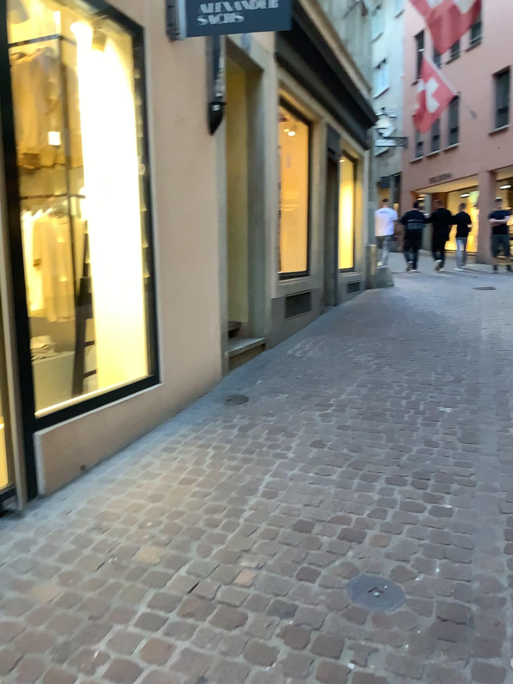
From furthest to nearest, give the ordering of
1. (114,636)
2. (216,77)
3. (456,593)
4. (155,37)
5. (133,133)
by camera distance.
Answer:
(216,77), (155,37), (133,133), (456,593), (114,636)

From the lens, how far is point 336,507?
2.56 meters

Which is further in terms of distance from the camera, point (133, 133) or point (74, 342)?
point (74, 342)

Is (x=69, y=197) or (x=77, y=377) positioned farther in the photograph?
(x=69, y=197)

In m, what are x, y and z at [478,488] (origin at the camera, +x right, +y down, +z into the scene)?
(1.06, 0.73, 2.70)

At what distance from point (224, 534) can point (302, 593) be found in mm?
492

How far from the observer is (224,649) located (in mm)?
1694

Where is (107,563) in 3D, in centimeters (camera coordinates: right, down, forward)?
(-56, 87, 215)

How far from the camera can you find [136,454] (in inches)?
127

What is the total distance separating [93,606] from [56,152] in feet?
11.0

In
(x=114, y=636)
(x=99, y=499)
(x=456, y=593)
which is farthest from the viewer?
(x=99, y=499)

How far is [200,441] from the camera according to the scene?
3.46 metres

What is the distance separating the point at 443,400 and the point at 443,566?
207cm

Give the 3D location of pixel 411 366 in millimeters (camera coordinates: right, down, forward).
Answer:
(1369, 277, 4992)

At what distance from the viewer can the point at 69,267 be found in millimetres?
4266

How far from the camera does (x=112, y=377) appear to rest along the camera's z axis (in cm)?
382

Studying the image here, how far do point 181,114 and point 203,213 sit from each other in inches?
28.2

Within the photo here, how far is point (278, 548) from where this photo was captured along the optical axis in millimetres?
2250

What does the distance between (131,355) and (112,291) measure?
0.44 meters

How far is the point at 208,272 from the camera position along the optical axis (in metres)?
4.53

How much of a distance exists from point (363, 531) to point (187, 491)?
0.88 m

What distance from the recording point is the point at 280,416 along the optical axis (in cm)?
388
